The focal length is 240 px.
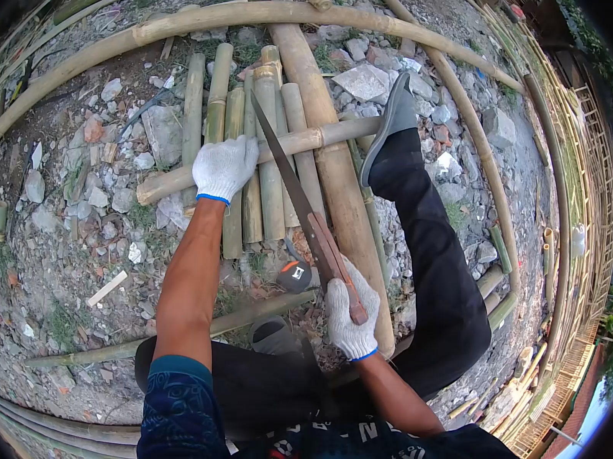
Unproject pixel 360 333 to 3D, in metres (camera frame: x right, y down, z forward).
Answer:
(0.078, 0.149, 0.308)

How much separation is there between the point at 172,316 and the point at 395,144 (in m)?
0.456

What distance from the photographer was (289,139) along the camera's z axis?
17.13 inches

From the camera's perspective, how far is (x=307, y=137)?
0.439 metres

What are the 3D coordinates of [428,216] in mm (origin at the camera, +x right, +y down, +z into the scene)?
(223, -22, 387)

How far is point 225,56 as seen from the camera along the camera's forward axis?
1.440ft

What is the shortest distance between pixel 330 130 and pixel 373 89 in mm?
278

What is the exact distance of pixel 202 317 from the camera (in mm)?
259

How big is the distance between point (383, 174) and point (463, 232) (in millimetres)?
500

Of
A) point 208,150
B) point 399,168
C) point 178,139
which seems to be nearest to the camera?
point 208,150

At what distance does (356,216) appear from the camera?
51.4 centimetres

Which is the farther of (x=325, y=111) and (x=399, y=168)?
(x=325, y=111)

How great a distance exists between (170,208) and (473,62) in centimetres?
128.0

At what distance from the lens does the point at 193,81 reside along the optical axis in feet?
1.463

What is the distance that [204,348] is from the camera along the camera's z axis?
0.228m

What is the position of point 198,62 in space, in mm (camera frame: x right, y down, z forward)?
(-273, -432, 447)

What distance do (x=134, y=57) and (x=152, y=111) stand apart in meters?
0.257

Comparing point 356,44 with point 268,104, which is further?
point 356,44

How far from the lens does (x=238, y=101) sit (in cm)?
44.9

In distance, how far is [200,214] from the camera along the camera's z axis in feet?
1.144

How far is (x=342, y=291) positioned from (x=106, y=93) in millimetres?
757

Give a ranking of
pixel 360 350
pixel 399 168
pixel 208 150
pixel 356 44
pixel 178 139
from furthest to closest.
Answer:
1. pixel 356 44
2. pixel 178 139
3. pixel 399 168
4. pixel 208 150
5. pixel 360 350

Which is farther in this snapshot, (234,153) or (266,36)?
(266,36)
